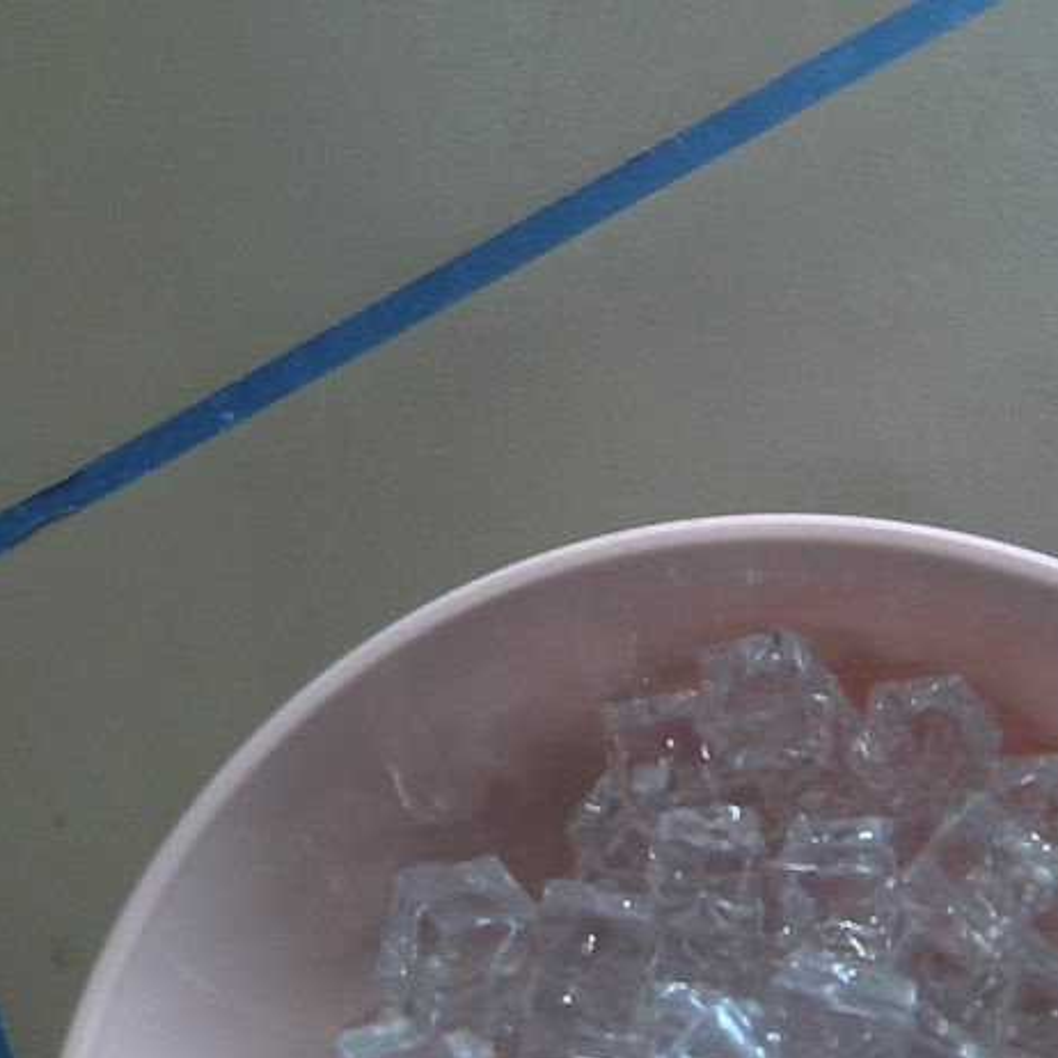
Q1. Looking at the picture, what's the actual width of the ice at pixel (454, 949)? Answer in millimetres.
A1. 27

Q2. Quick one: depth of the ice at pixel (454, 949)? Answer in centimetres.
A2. 19.6

